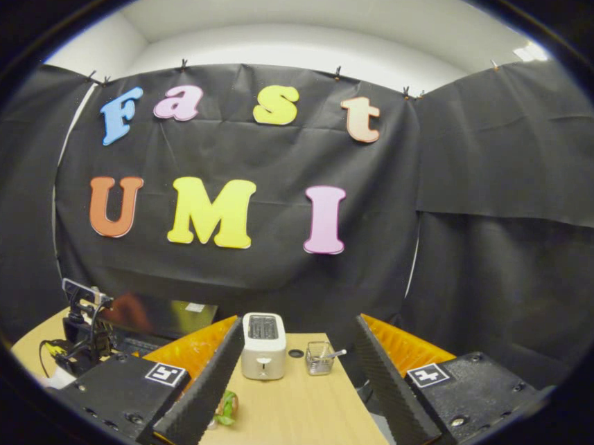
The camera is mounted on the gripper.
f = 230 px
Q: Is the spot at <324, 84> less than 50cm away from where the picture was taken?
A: No
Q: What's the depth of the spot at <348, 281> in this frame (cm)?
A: About 88.0cm
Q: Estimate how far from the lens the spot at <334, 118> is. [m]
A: About 0.905m
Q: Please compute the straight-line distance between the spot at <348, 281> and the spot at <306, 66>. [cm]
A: About 125.9cm
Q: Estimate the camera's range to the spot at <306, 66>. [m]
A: About 0.914m
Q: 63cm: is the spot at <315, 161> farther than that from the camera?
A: Yes
